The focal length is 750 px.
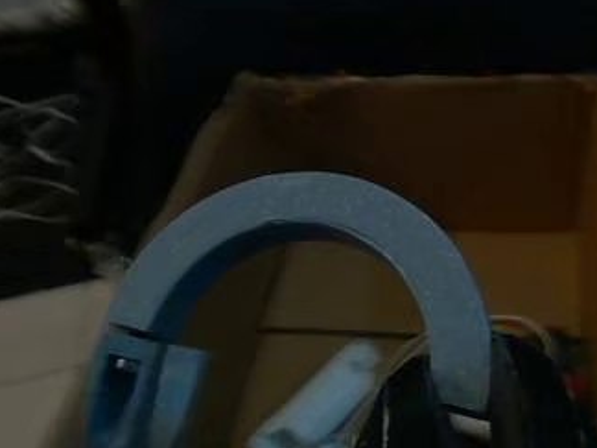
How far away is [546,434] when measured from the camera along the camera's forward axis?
7.7 cm

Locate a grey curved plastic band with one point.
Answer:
[312, 225]

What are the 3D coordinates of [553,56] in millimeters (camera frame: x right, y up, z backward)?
(193, 128, -554)

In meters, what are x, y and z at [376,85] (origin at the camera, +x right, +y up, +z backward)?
(0.060, 0.105, -0.576)

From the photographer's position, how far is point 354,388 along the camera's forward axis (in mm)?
551

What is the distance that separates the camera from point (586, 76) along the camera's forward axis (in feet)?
1.773

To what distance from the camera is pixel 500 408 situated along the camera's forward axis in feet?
0.279

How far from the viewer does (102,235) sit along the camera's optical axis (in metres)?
1.217

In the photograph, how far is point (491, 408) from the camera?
0.294 ft

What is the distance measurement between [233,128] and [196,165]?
0.200 feet

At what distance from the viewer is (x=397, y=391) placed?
9.0cm

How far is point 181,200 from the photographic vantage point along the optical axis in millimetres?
509
